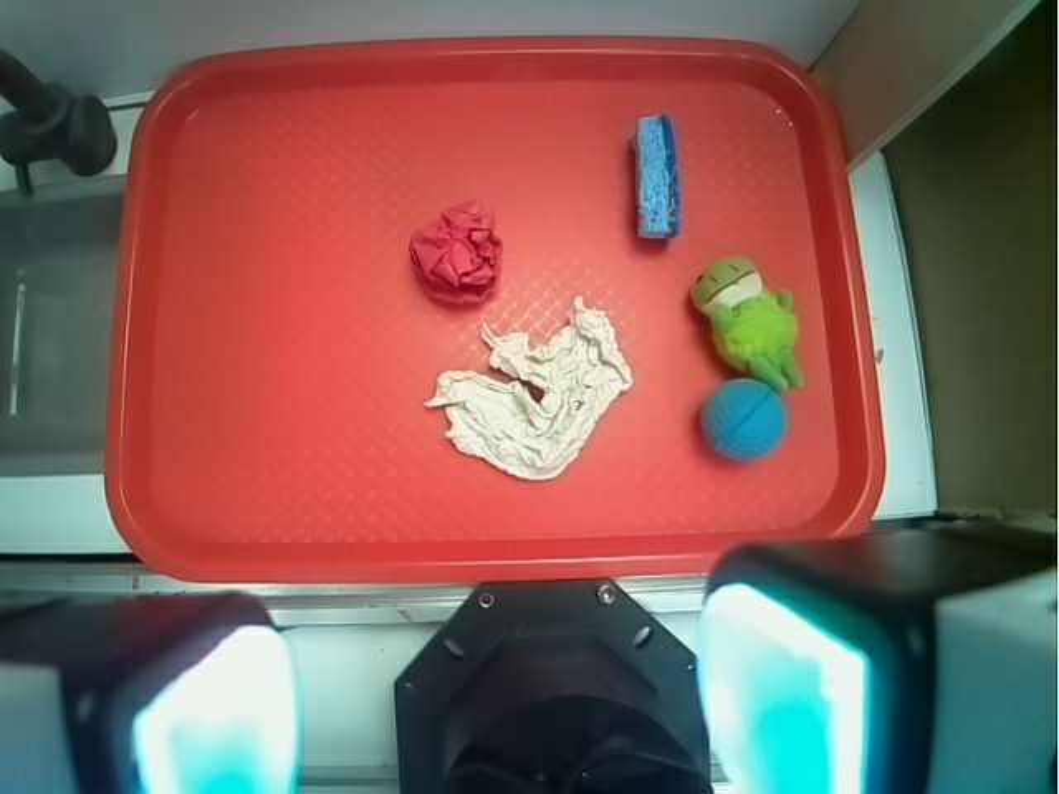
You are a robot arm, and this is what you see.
Query: Can the hand, opened 5.5 cm, get around the ball?
Options: No | Yes
Result: Yes
Query: How much is the distance from the toy at pixel (750, 320) to the ball at pixel (743, 417)?
Options: 5 cm | 2 cm | 3 cm
Result: 5 cm
